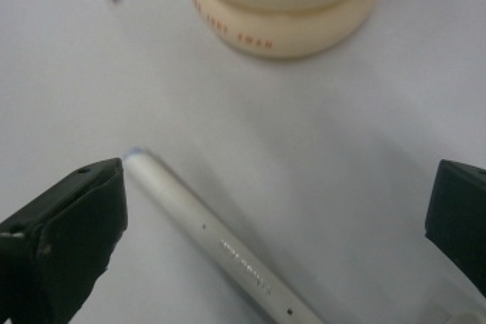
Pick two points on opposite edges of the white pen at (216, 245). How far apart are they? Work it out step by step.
True size ~ 1.3 cm
Opposite edges: (209, 253), (229, 232)
Size in pixels = sqrt((229 - 209)**2 + (253 - 232)**2) = 29 px
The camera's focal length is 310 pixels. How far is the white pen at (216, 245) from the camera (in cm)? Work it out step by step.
Depth = focal length * true size / size in pixels = 310 * 1.3 / 29 = 13.9 cm
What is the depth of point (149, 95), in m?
0.168
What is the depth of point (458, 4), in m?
0.175
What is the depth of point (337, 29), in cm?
14.7
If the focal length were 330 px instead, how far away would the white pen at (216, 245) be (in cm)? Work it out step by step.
Depth = focal length * true size / size in pixels = 330 * 1.3 / 29 = 14.8 cm
